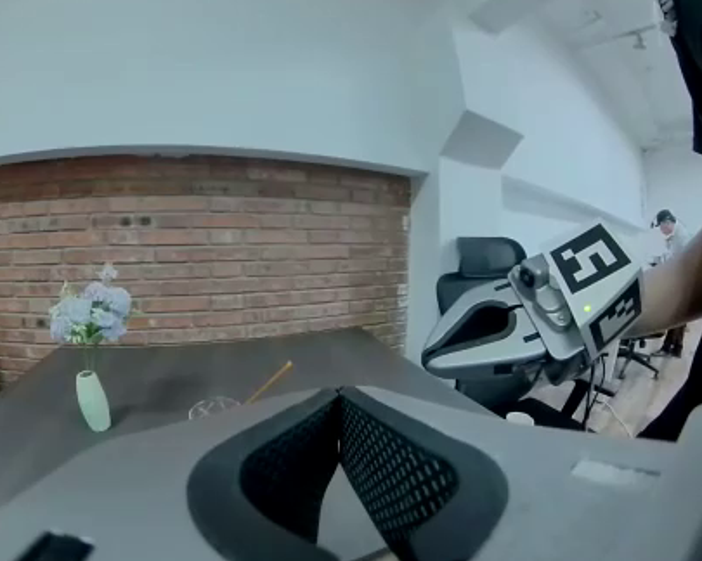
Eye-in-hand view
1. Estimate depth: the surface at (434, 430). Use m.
0.074
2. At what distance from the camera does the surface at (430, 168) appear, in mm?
1007
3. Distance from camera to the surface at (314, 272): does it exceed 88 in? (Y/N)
N
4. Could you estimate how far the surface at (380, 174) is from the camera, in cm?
107.7
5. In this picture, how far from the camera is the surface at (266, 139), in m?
0.734
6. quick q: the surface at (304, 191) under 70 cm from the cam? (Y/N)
N
